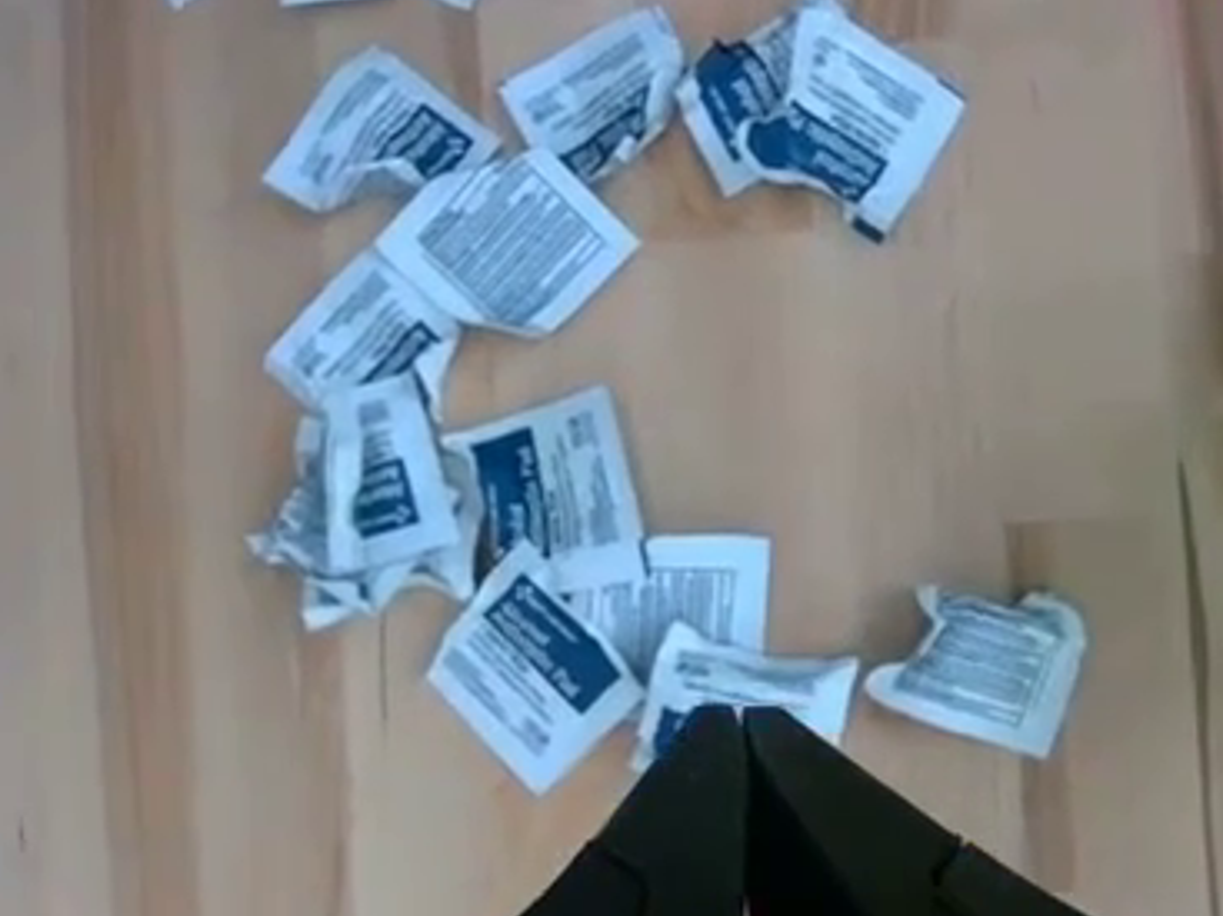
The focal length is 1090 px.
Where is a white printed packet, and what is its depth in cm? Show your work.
Location: (591, 101)
Opposite edges: (530, 142), (683, 55)
Size in the image = sqrt((683 - 530)**2 + (142 - 55)**2) = 176 px
True size ~ 4.7 cm
Depth = focal length * true size / size in the image = 1090 * 4.7 / 176 = 29.1 cm
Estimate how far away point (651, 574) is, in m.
0.28
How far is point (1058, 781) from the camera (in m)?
0.28
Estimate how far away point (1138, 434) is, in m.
0.28
